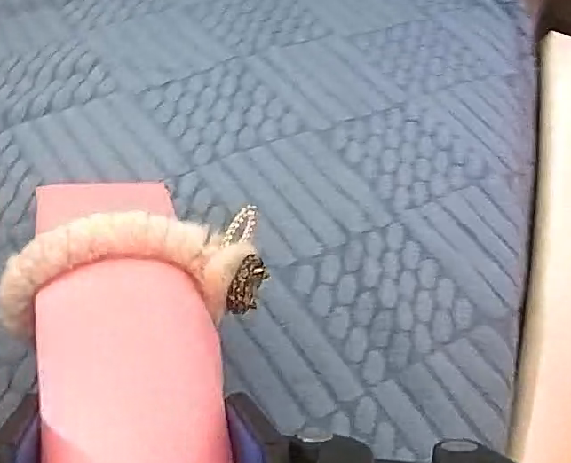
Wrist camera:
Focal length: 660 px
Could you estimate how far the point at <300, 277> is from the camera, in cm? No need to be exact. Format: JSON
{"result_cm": 25}
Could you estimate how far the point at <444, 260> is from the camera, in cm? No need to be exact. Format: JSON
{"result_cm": 26}
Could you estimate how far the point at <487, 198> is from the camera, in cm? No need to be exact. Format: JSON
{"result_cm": 29}
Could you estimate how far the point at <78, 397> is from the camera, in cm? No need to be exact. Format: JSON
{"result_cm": 11}
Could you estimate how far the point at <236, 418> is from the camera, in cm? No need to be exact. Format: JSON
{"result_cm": 12}
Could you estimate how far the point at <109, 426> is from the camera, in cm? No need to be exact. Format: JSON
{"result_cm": 11}
